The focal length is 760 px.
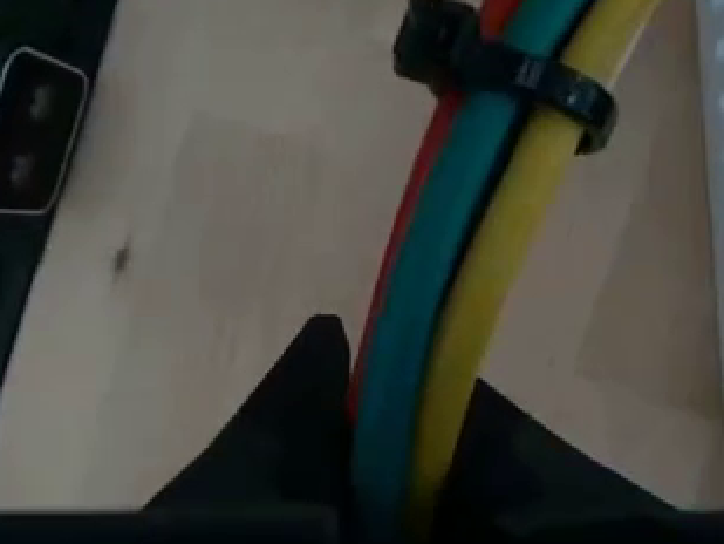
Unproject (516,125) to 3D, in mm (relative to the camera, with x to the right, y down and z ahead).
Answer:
(13, -13, 67)

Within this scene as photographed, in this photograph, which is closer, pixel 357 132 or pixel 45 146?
pixel 45 146

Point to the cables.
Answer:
(528, 146)

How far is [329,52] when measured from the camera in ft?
0.725

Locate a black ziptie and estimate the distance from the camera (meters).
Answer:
[507, 73], 0.064 meters

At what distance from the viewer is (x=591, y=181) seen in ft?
0.730

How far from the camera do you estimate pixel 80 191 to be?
228 mm

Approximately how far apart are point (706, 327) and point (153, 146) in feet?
0.552

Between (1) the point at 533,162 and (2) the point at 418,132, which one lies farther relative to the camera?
(2) the point at 418,132

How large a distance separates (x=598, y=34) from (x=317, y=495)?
45mm

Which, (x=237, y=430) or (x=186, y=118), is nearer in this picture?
(x=237, y=430)

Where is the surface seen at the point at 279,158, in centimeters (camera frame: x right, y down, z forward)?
(-2.5, -3.4, 22.5)

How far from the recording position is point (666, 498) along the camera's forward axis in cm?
23.1

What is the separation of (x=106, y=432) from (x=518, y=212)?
20.0cm

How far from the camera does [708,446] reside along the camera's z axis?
0.752ft

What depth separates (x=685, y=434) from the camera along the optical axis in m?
0.229

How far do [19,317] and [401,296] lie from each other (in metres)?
0.198

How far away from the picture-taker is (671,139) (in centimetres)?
22.0

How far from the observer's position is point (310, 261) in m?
0.228
